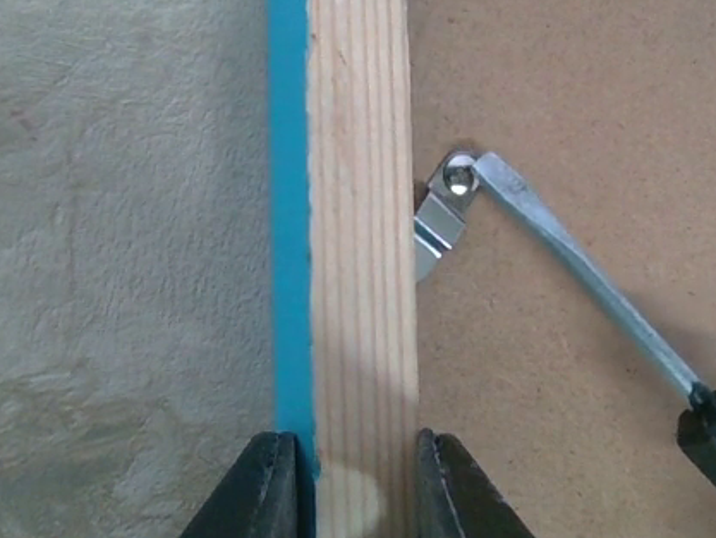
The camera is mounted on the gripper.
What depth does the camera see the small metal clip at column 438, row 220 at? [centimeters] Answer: 10.1cm
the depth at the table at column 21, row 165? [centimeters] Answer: 9.1cm
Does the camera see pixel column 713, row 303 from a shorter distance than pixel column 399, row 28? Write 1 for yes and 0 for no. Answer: 0
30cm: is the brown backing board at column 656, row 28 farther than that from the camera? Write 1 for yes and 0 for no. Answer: 0
